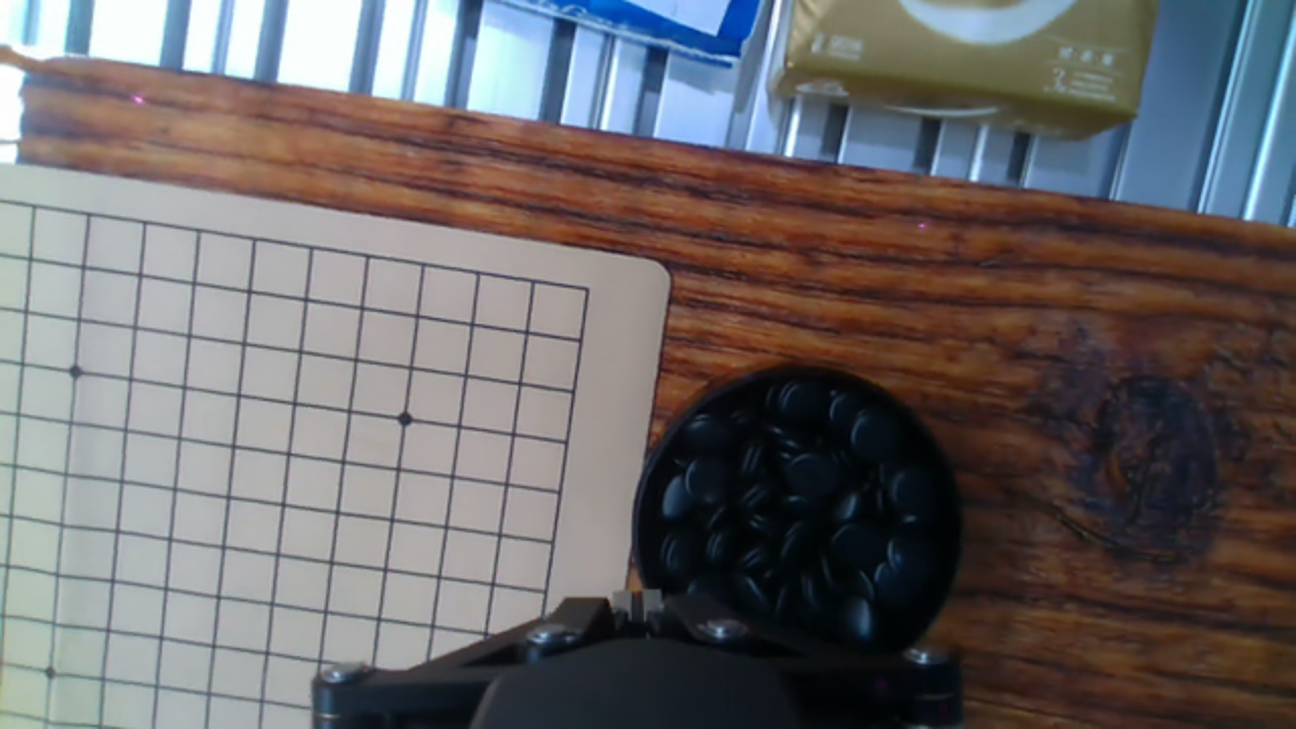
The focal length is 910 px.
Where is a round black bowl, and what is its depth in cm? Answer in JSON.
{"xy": [798, 519], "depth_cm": 36.5}
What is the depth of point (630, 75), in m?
0.386
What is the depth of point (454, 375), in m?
0.395
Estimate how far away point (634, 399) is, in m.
0.397
